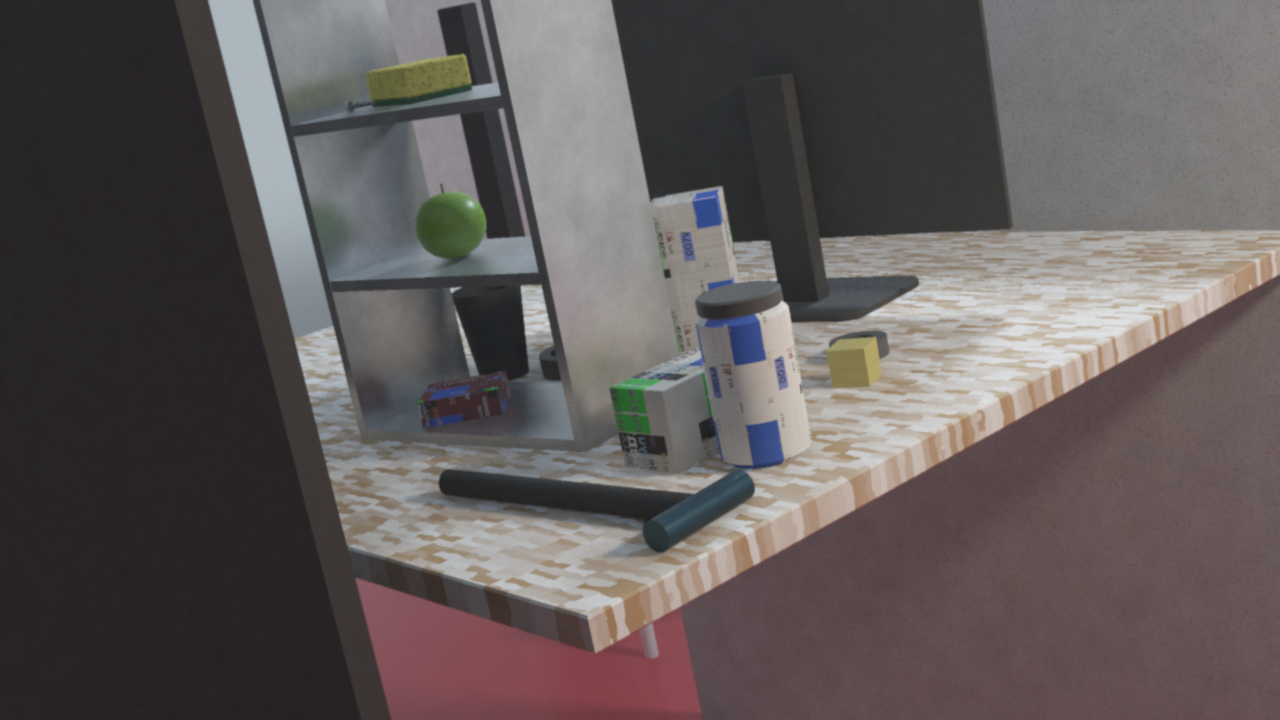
The distance between the lens and the hammer at column 611, row 500 is 1.27 m.
The segment joining the box at column 665, row 416 and the sponge at column 418, row 81 has a length of 0.45 m.
The cup at column 494, row 328 and the hammer at column 611, row 500 are 0.56 m apart.
Looking through the camera, the point at column 800, row 413 is about 1.34 m away.
